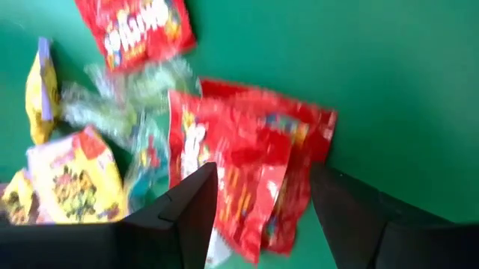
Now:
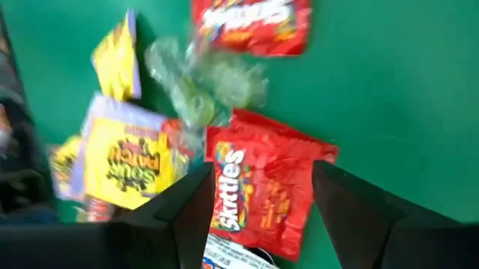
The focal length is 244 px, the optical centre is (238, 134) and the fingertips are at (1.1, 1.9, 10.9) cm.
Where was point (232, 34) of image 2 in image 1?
[131, 51]
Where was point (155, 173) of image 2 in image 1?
[93, 191]
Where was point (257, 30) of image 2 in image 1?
[151, 37]
